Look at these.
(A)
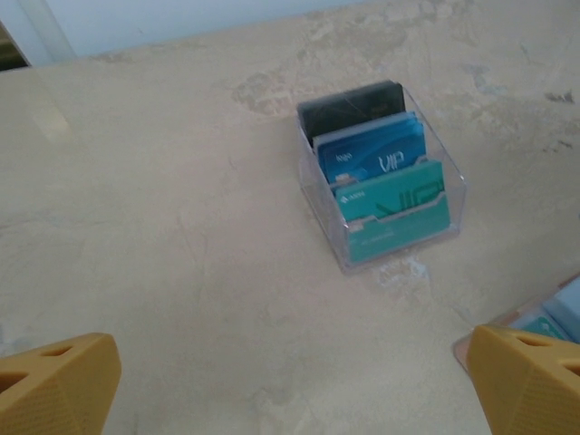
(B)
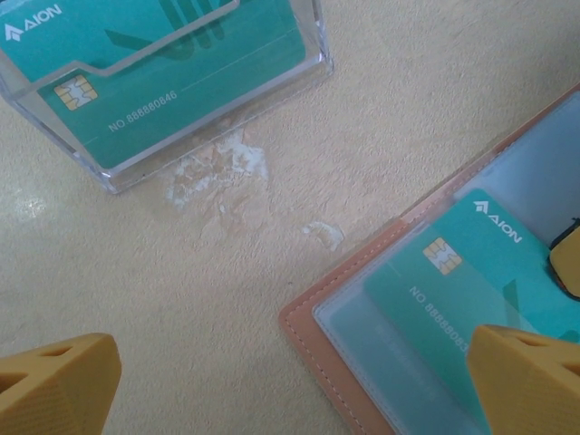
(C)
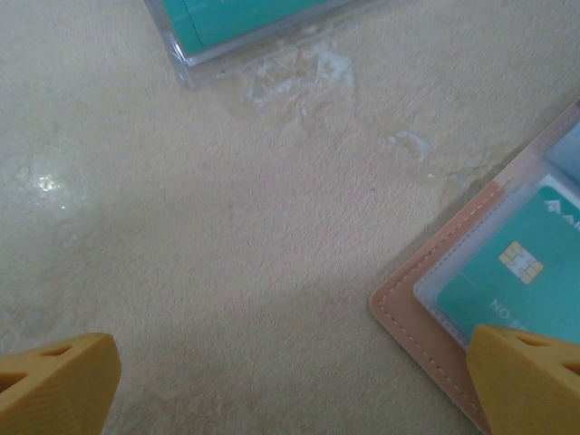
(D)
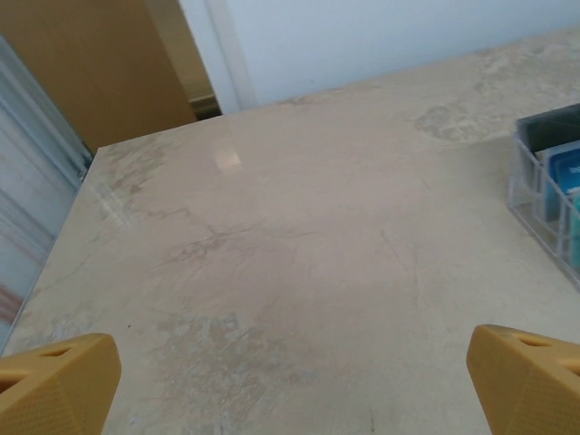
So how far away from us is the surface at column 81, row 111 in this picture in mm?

1825

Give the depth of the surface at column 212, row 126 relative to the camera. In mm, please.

527

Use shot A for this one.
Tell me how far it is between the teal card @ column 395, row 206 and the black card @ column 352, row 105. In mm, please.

86

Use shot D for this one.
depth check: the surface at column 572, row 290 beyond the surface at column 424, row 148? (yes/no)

no

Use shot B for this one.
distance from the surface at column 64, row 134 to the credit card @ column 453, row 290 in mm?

143

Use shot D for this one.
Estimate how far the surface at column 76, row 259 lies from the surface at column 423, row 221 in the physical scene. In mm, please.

369

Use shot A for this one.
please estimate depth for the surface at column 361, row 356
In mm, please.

242

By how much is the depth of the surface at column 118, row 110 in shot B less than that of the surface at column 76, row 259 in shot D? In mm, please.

268

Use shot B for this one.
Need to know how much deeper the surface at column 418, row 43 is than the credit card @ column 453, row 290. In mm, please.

31

